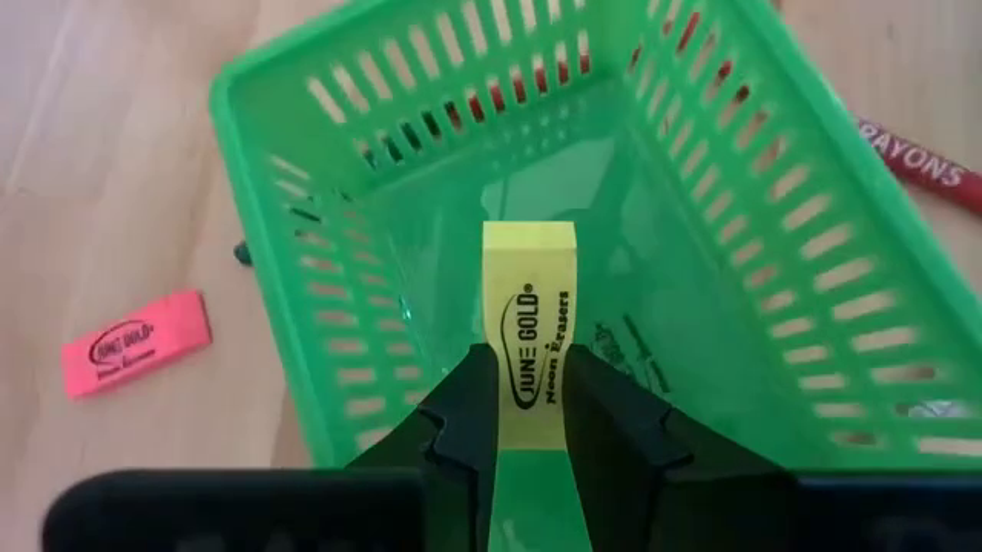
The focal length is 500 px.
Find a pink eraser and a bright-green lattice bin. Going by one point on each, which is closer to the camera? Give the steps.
Pink eraser: at (135, 342), depth: about 16.2 cm
Bright-green lattice bin: at (737, 230), depth: about 12.3 cm
Compare the depths: 12.3 < 16.2
Answer: bright-green lattice bin
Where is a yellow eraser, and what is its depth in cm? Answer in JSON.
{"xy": [530, 330], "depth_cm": 10.1}
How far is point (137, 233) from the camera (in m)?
0.178
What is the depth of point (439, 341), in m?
0.148
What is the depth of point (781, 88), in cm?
9.4
